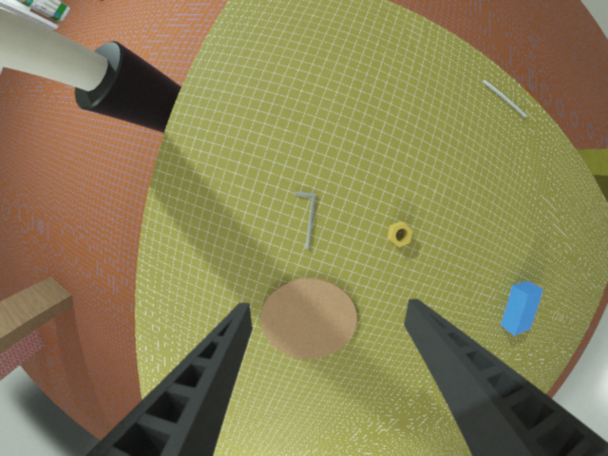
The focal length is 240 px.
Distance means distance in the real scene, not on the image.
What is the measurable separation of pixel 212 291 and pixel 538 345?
54.4 cm

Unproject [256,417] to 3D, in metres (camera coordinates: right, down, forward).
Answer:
(-0.066, 0.268, 0.258)

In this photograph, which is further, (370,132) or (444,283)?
(444,283)

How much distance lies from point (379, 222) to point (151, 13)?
5.528 ft

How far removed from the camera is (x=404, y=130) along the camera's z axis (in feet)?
0.628

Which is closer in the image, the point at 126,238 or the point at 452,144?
the point at 452,144

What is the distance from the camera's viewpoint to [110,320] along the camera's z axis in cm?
112.5

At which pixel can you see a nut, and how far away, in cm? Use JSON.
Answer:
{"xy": [404, 237], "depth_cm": 20.5}

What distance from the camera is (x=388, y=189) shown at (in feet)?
0.661

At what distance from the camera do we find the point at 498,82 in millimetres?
175

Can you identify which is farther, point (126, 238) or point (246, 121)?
point (126, 238)

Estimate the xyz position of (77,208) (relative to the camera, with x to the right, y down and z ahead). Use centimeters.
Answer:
(-139.6, -12.0, 99.2)

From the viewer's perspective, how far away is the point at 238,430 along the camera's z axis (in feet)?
0.875

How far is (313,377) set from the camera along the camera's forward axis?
240 millimetres

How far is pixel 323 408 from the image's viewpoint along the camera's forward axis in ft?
0.825

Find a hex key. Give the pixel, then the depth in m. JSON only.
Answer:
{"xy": [311, 214], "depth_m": 0.203}

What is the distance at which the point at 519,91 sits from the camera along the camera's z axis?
175 millimetres

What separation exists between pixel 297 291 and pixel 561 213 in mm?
395

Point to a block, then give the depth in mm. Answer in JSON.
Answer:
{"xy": [522, 307], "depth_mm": 196}

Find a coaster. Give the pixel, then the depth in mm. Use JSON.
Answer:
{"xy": [308, 318], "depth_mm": 220}

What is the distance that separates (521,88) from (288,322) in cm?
40.0
